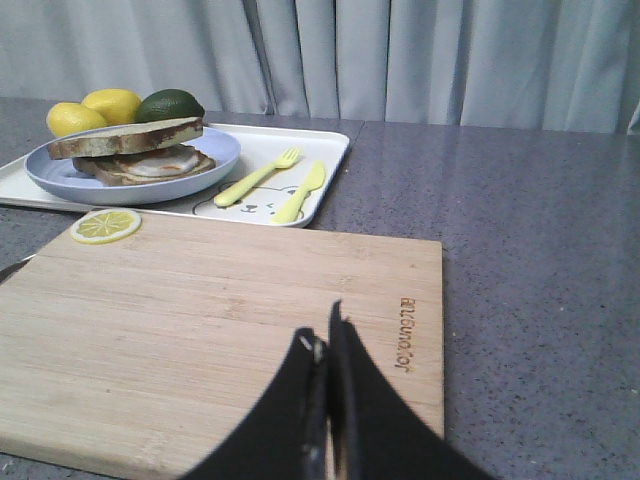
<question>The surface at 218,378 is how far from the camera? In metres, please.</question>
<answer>0.292 metres</answer>
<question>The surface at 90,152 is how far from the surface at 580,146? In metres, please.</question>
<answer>0.601 metres</answer>
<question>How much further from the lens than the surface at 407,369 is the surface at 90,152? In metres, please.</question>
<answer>0.208 metres</answer>
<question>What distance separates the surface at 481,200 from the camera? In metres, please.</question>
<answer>0.523 metres</answer>
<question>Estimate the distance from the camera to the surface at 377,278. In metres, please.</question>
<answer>0.375 metres</answer>
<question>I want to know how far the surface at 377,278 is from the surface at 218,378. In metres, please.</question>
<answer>0.143 metres</answer>
